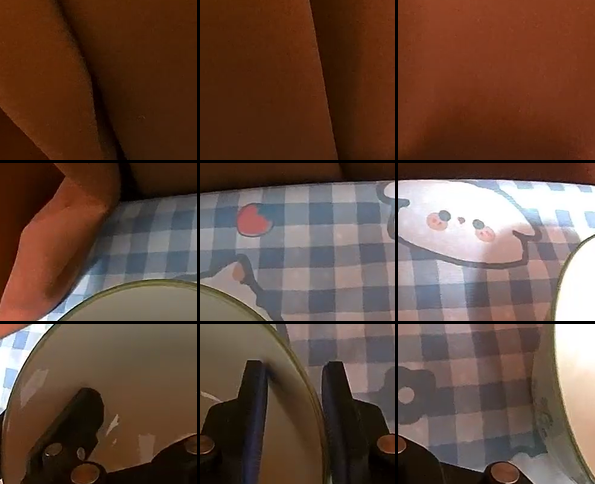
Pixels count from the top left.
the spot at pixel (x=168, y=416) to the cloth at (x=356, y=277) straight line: 12.1 centimeters.
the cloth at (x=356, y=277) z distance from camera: 20.2 centimeters.
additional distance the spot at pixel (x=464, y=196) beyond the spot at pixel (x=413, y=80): 5.2 centimeters.
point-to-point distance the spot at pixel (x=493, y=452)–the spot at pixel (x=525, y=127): 18.9 centimeters.
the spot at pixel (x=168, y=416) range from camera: 13.3 centimeters.
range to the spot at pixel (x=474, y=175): 23.8 centimeters.
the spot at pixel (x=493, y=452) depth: 14.0 centimeters.
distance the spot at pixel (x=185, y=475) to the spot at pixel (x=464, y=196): 22.6 centimeters.
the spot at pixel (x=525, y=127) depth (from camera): 19.5 centimeters.
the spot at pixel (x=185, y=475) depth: 6.2 centimeters.
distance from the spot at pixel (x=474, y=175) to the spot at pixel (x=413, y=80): 9.7 centimeters.
